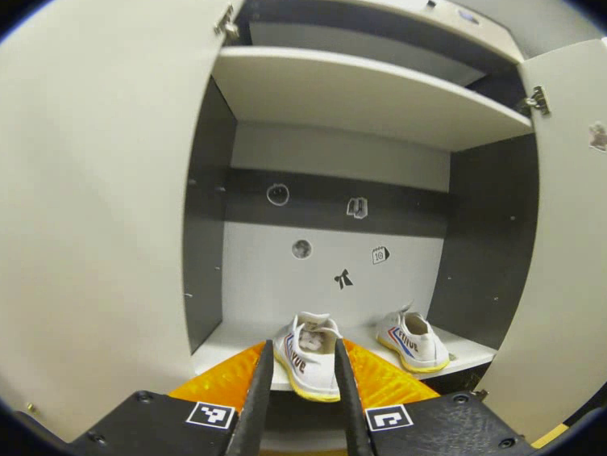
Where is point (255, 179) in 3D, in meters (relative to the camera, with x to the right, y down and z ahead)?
(-0.087, -0.100, 0.458)

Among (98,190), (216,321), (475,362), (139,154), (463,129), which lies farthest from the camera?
(216,321)

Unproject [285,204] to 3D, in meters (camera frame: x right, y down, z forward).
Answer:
(-0.033, -0.049, 0.469)

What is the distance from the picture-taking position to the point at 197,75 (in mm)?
191

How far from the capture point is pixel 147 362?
0.490 feet

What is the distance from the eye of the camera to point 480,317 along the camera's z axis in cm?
34.2

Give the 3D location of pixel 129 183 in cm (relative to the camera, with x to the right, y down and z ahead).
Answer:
(-11.2, -3.2, 13.5)

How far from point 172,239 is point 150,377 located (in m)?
0.141

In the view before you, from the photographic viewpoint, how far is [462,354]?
302 mm

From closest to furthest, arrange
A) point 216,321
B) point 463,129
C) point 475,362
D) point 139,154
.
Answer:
point 139,154 → point 475,362 → point 463,129 → point 216,321

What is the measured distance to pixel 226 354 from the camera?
0.329 metres

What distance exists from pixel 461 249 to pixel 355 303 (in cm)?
25.3

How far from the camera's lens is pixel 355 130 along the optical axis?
1.489 feet

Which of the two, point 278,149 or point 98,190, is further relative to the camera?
point 278,149

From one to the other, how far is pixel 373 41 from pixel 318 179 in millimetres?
326

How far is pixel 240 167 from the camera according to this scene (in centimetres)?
45.5

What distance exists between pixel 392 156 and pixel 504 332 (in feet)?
1.370

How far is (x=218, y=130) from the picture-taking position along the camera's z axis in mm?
338

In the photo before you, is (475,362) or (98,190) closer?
(98,190)

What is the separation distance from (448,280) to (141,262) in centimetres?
53.1

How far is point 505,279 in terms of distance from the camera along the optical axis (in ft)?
0.994

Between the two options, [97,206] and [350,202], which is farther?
[350,202]

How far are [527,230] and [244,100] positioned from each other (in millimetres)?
488
